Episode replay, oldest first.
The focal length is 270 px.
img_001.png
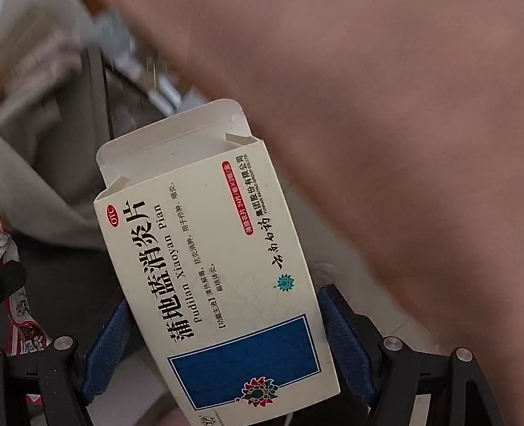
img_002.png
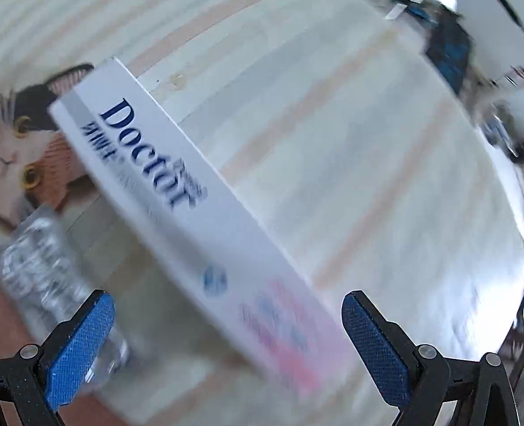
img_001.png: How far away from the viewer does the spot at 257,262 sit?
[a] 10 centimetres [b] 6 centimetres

a

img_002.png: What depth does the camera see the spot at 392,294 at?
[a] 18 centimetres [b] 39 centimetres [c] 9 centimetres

a

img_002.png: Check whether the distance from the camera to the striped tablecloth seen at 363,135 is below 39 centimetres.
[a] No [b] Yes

b

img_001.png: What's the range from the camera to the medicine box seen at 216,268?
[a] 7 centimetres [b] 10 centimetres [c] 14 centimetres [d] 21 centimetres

b

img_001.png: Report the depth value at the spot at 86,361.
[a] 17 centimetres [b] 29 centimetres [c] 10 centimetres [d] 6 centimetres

d

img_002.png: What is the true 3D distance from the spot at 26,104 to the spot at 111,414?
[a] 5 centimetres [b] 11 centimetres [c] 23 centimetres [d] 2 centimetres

c

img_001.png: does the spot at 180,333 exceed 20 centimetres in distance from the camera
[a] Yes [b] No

b

